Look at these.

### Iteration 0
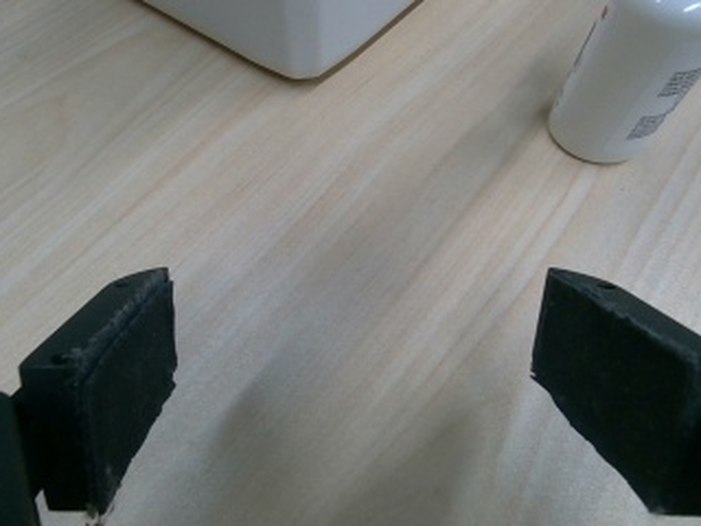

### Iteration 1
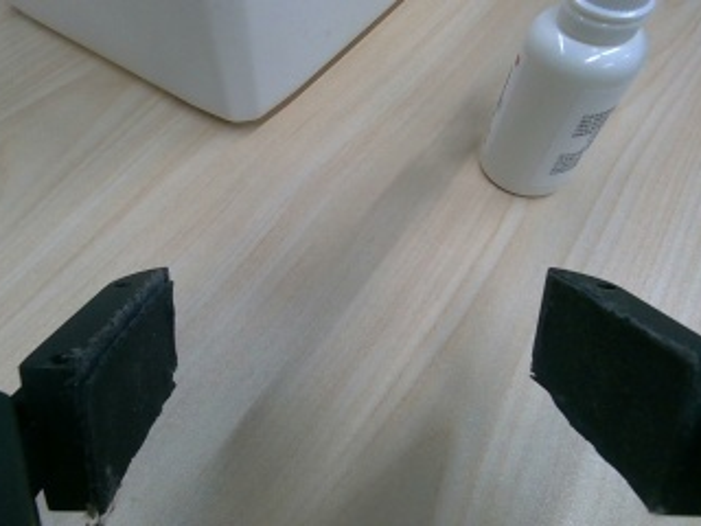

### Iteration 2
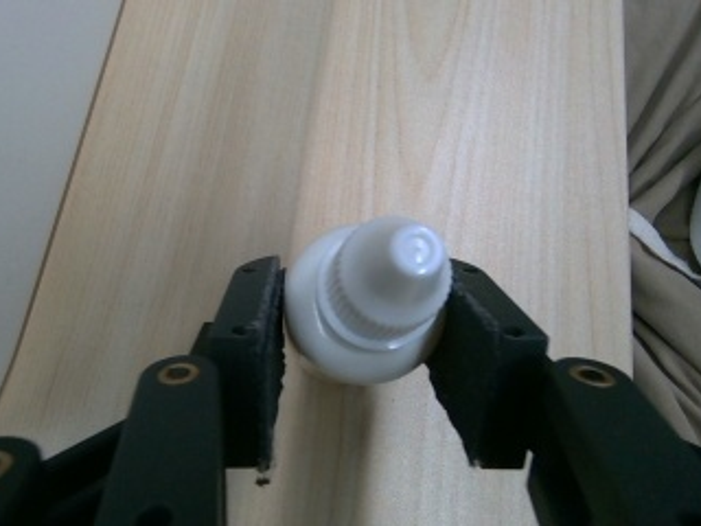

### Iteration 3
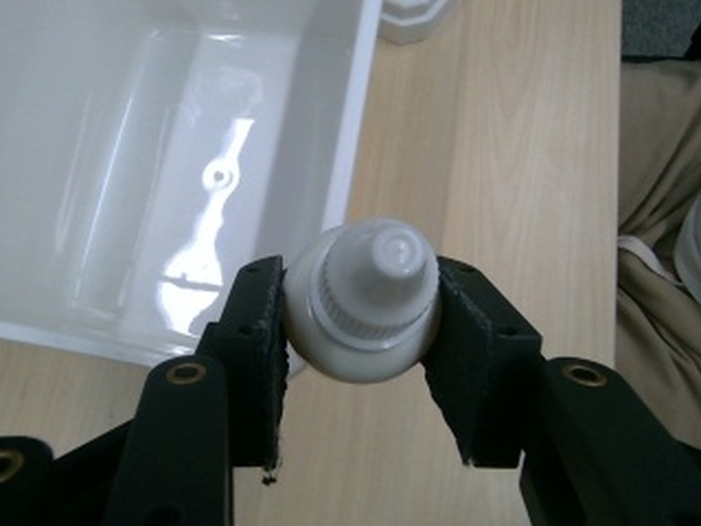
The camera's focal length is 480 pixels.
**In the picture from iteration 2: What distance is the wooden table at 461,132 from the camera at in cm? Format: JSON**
{"answer_cm": 15.7}

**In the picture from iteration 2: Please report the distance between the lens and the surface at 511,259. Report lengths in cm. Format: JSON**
{"answer_cm": 14.9}

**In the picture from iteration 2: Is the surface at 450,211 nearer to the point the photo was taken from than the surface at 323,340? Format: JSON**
{"answer": false}

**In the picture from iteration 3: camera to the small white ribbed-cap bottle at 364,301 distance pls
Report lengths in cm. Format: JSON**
{"answer_cm": 7.9}

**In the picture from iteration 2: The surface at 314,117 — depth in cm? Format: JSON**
{"answer_cm": 15.1}

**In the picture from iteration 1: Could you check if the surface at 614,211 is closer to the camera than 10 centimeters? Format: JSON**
{"answer": false}

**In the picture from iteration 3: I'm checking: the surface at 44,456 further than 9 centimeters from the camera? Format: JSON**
{"answer": false}

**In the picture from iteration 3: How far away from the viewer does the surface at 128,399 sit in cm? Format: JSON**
{"answer_cm": 27.7}

